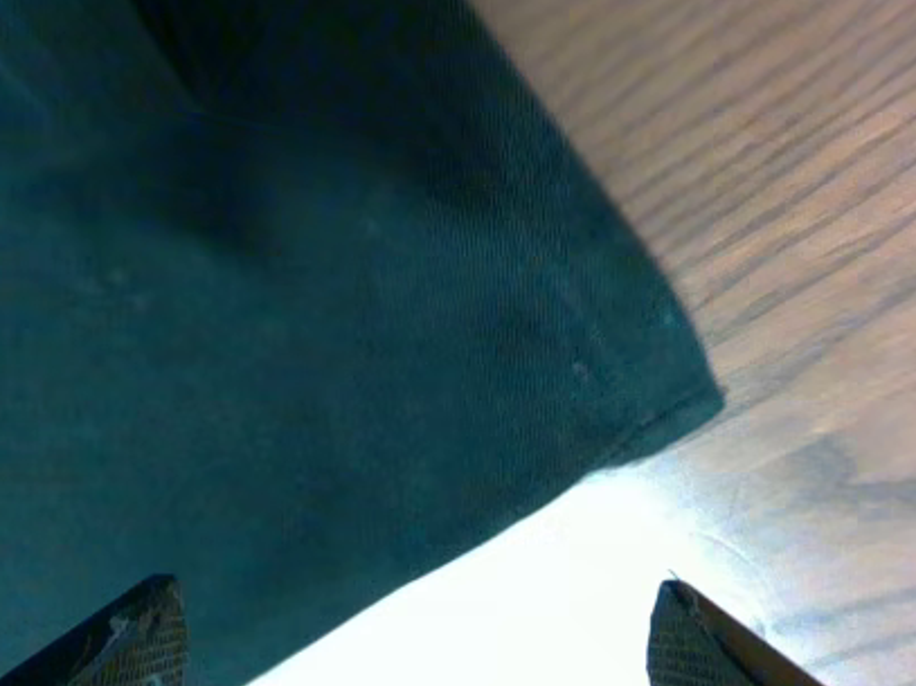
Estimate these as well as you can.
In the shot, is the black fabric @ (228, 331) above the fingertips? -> Yes.
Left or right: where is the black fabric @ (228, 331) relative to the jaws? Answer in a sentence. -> To bring the tool in line with the black fabric @ (228, 331), nudge it left.
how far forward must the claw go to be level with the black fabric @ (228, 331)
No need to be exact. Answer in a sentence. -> Measured along the approach axis, the fingertips are short of the black fabric @ (228, 331) by 3 inches.
